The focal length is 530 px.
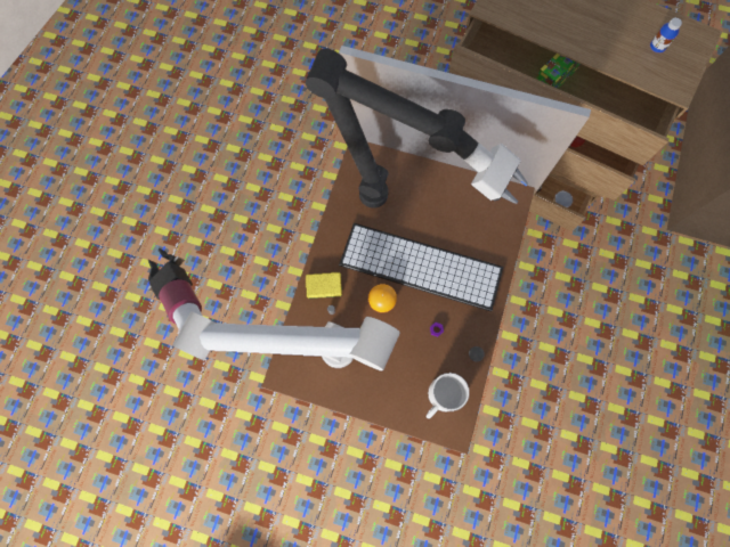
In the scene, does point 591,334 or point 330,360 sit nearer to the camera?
point 330,360

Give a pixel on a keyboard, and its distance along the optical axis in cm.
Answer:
[422,267], 145.9 cm

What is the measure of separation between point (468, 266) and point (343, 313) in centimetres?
36.4

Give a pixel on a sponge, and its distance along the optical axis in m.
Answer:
(323, 285), 1.440 m

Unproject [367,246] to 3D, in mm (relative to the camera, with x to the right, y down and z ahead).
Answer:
(8, -74, 1477)

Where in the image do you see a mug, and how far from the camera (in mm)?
(447, 393), 1381 mm

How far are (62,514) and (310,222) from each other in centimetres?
150.8

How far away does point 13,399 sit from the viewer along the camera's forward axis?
2167 mm

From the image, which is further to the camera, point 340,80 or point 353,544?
point 353,544

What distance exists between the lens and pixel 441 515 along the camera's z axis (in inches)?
79.65

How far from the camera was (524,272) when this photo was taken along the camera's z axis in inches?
89.27

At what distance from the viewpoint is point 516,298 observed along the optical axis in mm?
2239

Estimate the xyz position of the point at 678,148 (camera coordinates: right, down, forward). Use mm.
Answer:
(1416, -565, 2407)

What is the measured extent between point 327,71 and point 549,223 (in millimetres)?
1583

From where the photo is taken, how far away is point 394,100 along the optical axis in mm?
1081

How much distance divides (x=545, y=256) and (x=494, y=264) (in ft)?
3.041

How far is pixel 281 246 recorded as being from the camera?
7.605ft

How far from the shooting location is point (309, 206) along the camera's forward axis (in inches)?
93.10

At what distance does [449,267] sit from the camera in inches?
57.49
